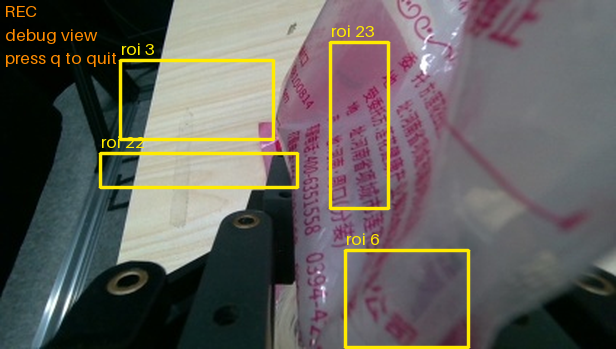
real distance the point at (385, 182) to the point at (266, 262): 4 cm.
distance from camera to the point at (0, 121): 91 cm.
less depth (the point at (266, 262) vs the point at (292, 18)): The point at (266, 262).
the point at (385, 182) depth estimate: 8 cm.
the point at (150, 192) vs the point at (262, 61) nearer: The point at (150, 192).
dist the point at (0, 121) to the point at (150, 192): 109 cm.
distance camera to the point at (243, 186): 17 cm.
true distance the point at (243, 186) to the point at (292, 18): 16 cm.
